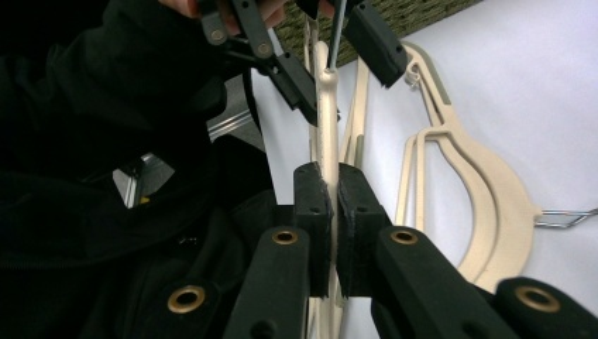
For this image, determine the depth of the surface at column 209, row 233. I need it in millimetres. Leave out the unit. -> 367
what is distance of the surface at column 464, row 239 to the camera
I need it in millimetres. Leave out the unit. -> 208
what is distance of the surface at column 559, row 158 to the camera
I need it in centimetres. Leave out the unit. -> 21.5
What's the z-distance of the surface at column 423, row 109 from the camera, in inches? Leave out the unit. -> 11.2
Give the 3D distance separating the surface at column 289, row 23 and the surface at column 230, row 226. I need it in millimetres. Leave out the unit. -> 248
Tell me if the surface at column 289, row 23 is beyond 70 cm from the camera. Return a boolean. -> false
